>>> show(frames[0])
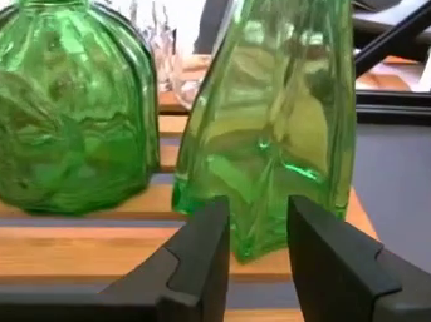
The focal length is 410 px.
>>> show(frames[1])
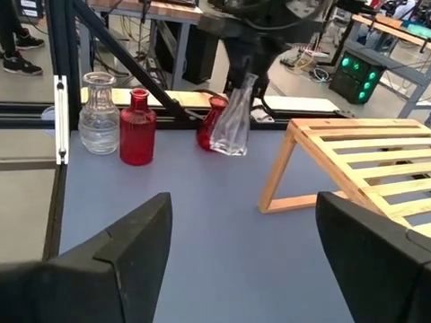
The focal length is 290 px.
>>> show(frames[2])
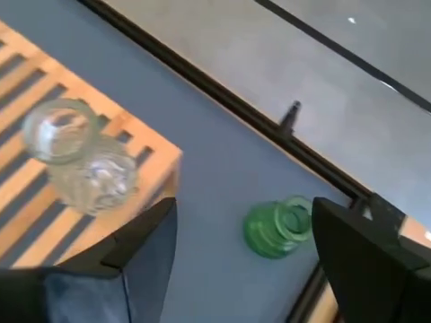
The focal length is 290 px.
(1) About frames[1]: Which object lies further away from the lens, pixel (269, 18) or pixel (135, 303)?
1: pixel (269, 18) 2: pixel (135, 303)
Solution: 1: pixel (269, 18)
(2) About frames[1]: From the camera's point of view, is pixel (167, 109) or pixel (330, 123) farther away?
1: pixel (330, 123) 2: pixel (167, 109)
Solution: 2: pixel (167, 109)
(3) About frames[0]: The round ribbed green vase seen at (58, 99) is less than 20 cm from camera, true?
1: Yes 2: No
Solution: 1: Yes
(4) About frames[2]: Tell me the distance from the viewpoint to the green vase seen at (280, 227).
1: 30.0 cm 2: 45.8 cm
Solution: 1: 30.0 cm
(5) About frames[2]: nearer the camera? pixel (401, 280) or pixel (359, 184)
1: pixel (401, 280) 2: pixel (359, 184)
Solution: 1: pixel (401, 280)
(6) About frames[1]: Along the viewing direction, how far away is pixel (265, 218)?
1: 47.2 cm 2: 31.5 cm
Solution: 1: 47.2 cm
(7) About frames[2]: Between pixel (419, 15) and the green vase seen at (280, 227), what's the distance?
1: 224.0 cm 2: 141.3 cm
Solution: 1: 224.0 cm
